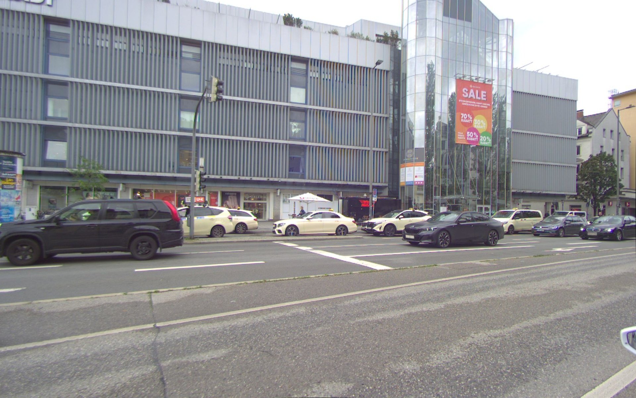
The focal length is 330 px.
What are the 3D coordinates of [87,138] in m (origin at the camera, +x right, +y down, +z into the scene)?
(-21.75, -5.64, 30.42)

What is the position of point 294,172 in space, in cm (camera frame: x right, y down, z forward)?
(-287, -308, 3641)

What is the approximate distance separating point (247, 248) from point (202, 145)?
24.6 m

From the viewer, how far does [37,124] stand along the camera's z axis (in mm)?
29011

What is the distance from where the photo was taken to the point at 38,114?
2923cm

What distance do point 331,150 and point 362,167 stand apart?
15.1 feet

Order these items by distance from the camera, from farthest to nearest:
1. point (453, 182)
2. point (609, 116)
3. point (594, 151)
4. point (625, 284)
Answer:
point (609, 116), point (594, 151), point (453, 182), point (625, 284)

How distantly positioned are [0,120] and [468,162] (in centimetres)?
4471

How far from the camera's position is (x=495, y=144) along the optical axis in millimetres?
37120

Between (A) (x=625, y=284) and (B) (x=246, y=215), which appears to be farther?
(B) (x=246, y=215)

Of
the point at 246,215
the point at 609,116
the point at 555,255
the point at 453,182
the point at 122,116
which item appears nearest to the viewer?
the point at 555,255

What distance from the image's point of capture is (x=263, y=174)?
35454 millimetres

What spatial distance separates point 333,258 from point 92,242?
650cm

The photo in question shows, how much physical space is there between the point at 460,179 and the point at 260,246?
29.7 meters

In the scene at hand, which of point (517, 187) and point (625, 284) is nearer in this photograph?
point (625, 284)

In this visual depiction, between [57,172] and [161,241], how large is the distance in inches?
1126

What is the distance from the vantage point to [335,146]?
37.1 metres

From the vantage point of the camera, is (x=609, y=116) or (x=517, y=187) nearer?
(x=517, y=187)

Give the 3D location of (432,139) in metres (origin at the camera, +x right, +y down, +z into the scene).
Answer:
(11.73, -6.19, 34.23)

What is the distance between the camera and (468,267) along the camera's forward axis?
24.4 ft

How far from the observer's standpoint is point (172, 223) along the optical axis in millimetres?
9413

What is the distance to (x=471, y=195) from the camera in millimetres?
33747

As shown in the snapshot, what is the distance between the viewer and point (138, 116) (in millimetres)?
31841
